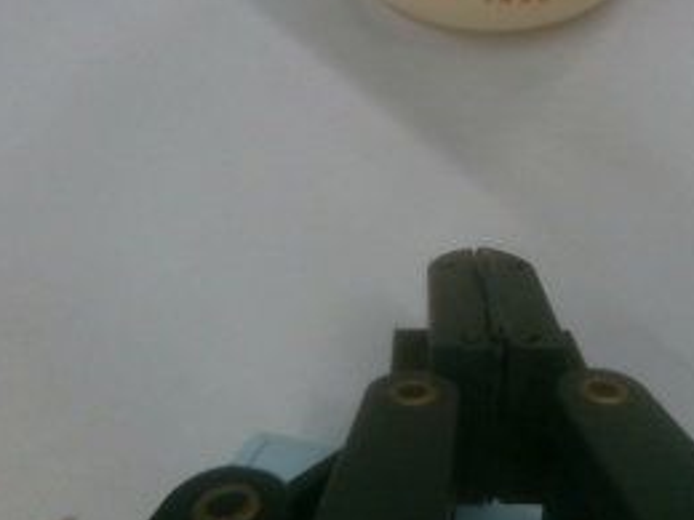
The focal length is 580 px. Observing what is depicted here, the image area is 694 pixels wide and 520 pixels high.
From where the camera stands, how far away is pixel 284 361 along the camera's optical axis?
0.138 m

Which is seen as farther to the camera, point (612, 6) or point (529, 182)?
point (612, 6)

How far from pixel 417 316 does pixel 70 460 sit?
0.272ft

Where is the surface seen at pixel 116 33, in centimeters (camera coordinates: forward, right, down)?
(18.7, -7.0, -7.0)

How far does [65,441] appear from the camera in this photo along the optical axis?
0.451 ft

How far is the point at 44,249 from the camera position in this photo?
0.159m

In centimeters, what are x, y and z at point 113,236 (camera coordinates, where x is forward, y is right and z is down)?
(15.8, -5.9, -0.6)

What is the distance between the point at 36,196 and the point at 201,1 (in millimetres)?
78

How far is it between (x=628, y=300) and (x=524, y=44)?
84 millimetres

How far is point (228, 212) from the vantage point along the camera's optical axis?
0.156 meters

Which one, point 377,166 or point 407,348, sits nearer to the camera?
point 407,348

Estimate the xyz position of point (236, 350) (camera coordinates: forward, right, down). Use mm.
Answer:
(141, -25, 21)

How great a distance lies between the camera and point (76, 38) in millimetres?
188

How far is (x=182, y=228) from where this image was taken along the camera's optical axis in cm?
15.6

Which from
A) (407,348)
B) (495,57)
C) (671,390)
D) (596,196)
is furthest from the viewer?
(495,57)

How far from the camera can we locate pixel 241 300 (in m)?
0.146

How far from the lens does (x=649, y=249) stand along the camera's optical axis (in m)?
0.137

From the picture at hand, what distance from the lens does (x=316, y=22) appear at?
18.0 cm

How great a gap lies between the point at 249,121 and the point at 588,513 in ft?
0.448

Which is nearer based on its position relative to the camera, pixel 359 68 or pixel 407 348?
pixel 407 348

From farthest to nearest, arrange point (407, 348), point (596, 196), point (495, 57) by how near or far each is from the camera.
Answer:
point (495, 57)
point (596, 196)
point (407, 348)

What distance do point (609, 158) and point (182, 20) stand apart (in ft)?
0.443

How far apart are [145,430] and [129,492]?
13 mm
